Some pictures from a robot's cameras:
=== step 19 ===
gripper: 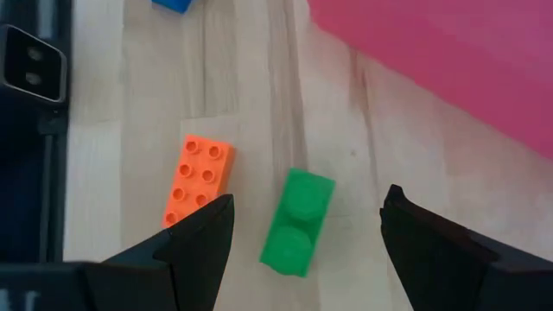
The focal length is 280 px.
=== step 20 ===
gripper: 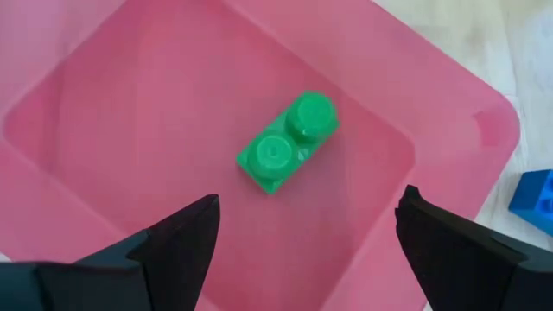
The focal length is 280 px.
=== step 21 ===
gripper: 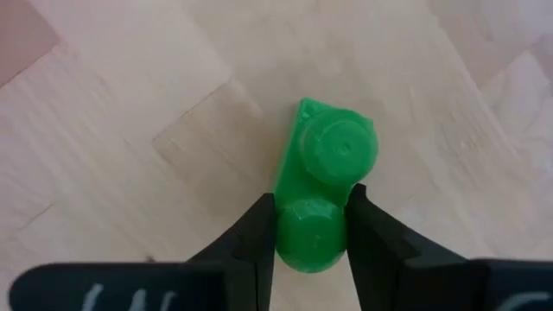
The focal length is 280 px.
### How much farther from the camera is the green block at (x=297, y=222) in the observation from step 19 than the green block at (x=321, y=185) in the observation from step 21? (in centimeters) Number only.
6.2

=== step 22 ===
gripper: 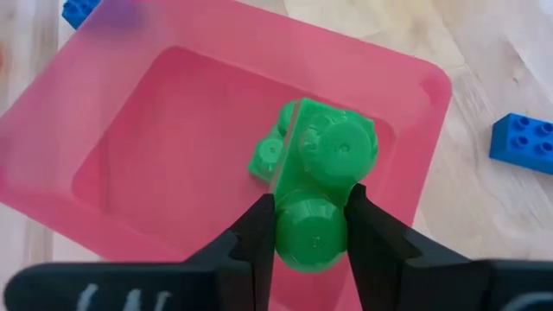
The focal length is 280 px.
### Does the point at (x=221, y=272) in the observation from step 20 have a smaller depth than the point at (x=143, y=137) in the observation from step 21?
no

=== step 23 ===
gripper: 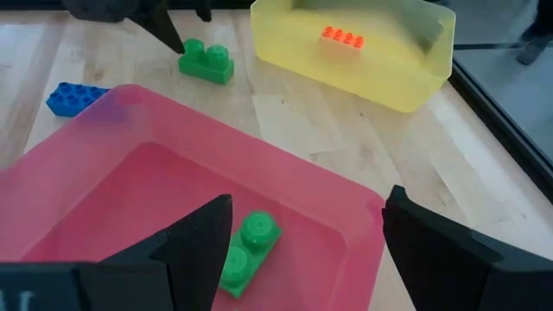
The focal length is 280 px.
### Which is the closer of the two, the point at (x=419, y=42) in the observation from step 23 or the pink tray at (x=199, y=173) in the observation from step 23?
pink tray at (x=199, y=173) in the observation from step 23

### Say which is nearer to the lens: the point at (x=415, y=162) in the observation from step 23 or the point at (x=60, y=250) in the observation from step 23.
point at (x=60, y=250) in the observation from step 23

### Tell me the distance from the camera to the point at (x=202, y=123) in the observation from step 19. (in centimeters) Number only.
21.1

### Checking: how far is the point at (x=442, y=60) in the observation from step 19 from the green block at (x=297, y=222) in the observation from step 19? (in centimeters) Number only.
13.2

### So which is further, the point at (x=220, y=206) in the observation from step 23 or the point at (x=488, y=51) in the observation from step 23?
point at (x=488, y=51) in the observation from step 23

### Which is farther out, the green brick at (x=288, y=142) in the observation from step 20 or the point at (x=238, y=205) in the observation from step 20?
point at (x=238, y=205) in the observation from step 20

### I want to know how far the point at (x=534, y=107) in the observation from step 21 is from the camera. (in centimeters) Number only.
14.2

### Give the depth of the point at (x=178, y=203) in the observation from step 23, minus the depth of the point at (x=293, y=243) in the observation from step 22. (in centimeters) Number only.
16.4

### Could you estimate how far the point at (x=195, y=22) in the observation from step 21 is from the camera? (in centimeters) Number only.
11.8

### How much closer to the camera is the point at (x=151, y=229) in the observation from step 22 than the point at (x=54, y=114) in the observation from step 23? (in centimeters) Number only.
8.5

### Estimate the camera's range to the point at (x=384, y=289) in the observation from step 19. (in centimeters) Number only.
18.3

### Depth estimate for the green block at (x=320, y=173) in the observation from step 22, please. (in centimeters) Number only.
9.6

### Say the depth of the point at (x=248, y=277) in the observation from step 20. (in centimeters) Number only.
17.1

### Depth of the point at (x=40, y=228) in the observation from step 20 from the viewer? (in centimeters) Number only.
16.4

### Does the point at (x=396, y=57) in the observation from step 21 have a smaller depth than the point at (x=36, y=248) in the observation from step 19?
yes

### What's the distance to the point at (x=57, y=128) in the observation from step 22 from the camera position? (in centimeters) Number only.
20.5

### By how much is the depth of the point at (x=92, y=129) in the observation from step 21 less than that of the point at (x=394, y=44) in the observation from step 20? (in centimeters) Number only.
2.9

